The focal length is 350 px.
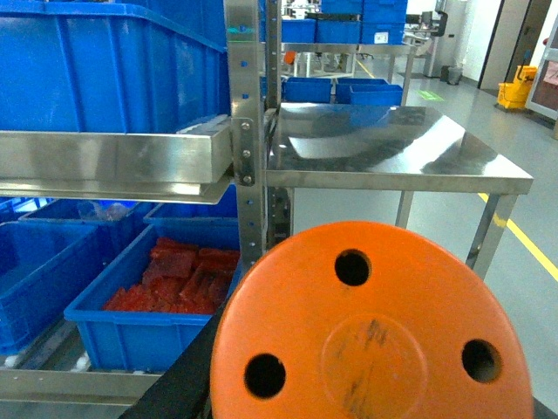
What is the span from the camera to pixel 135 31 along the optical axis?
0.439m

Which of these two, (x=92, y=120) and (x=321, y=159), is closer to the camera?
(x=92, y=120)

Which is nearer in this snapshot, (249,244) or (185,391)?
(185,391)

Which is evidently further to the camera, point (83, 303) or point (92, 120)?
point (83, 303)

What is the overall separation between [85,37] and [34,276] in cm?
68.5

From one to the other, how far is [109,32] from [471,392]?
51.1 centimetres

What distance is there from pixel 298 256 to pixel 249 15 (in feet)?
1.756

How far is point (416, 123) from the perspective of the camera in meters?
1.047

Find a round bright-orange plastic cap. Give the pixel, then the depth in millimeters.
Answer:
(370, 327), 70 millimeters

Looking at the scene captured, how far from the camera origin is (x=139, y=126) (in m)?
0.482

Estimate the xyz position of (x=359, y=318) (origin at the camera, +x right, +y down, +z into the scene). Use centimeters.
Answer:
(1.5, 2.1, 7.1)

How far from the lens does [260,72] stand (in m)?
0.552

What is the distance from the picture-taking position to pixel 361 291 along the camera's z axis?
0.074 meters

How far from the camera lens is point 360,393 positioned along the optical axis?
0.214 feet

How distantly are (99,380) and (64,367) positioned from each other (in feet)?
0.343

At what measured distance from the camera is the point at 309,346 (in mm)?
69

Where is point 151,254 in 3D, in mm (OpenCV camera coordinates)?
(-423, 118, 1112)

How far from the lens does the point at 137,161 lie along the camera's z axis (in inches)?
19.12
